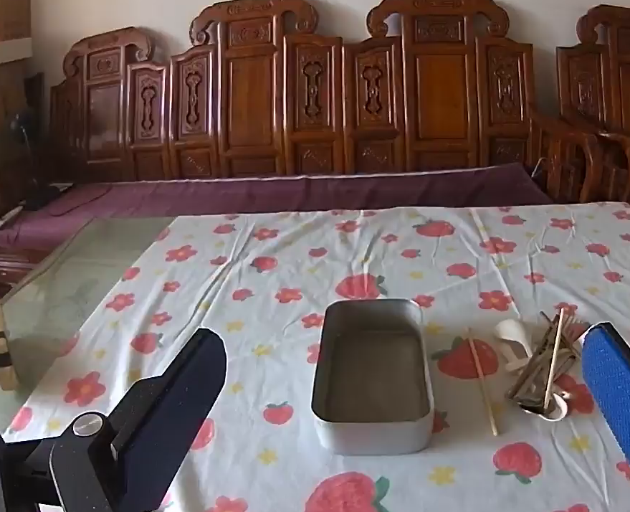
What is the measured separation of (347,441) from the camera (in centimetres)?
41.1

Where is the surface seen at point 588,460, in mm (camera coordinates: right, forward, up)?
(264, 353, -220)

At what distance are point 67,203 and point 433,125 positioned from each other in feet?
4.771

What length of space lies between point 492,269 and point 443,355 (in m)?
0.232

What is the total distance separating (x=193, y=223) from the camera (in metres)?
1.006

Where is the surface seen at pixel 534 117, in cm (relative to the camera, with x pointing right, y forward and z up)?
(75.7, 134.6, 48.1)

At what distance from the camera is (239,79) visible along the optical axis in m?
1.572

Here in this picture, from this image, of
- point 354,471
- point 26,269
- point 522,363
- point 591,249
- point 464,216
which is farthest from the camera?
point 26,269

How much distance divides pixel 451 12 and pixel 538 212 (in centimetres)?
91.3

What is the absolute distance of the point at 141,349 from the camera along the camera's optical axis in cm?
61.0

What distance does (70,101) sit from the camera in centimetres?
173.2

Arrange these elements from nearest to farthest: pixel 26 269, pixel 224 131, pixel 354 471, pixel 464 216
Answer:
pixel 354 471 < pixel 464 216 < pixel 26 269 < pixel 224 131

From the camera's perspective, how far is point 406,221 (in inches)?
35.70

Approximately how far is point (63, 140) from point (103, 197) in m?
0.508

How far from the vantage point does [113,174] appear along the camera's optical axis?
176.5cm

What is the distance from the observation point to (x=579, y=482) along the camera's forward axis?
334 mm

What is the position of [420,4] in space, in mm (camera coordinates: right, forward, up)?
(348, 1358, 895)

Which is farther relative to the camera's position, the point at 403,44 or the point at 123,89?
the point at 123,89

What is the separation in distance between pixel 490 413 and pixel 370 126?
1.261 m

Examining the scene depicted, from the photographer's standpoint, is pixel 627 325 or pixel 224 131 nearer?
pixel 627 325

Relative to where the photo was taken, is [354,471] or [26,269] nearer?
[354,471]

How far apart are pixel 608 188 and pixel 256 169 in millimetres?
1225

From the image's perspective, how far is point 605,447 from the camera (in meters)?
0.359
